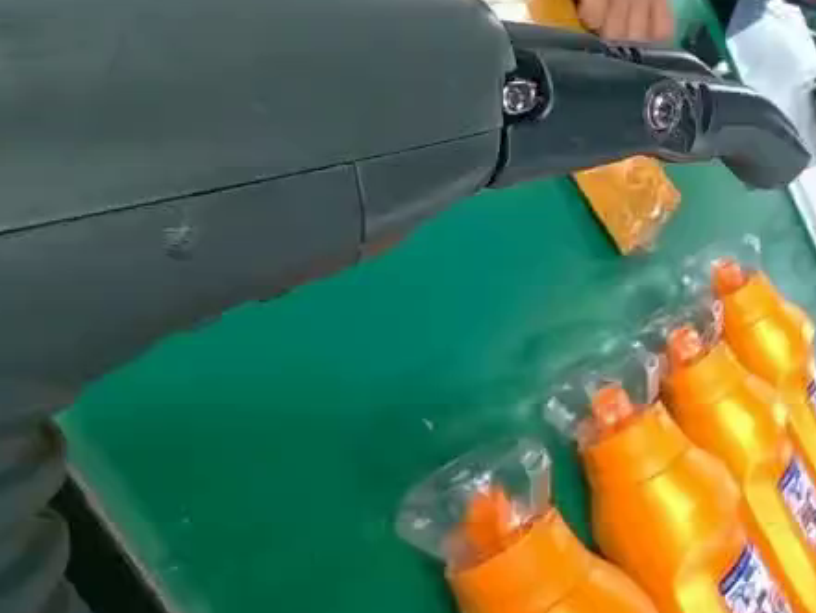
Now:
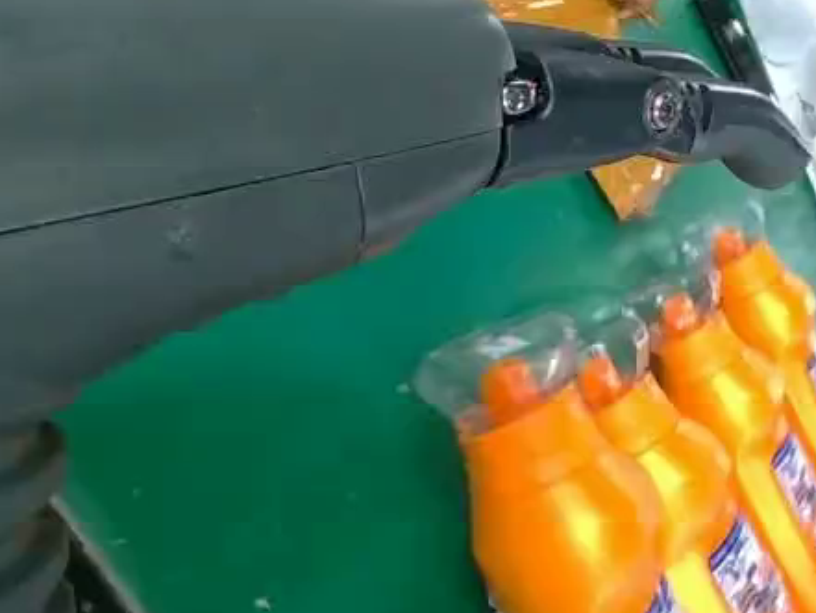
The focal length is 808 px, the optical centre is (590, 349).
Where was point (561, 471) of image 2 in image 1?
moved
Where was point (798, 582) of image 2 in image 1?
[808, 604]
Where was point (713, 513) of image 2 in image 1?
[723, 538]
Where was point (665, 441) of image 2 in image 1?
[675, 467]
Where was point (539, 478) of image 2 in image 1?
moved
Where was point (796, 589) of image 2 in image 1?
out of view
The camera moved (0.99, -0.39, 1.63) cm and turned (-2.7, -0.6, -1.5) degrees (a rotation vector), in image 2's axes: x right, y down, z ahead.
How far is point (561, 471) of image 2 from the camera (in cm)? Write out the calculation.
In image 1: it moved, so can't triangulate
Depth ≈ 29.5 cm
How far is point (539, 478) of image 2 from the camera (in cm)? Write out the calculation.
In image 1: it moved, so can't triangulate
Depth ≈ 29.3 cm
